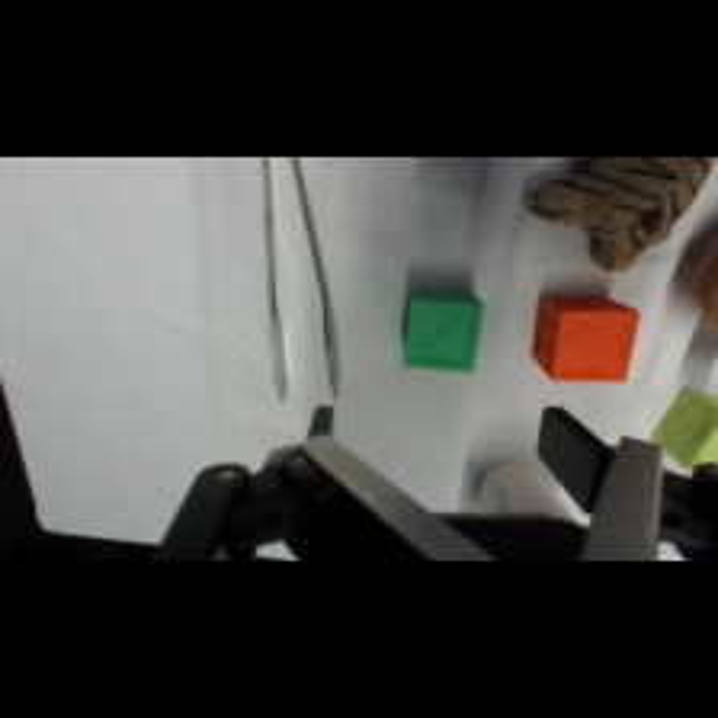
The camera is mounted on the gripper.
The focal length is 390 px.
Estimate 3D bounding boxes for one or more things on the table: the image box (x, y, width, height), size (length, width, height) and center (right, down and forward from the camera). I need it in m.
- orange cube block: [532, 298, 109, 83]; [0.060, 0.058, 0.052]; [0.175, -0.020, 0.312] m
- green cube block: [404, 288, 80, 84]; [0.059, 0.057, 0.051]; [0.066, -0.027, 0.322] m

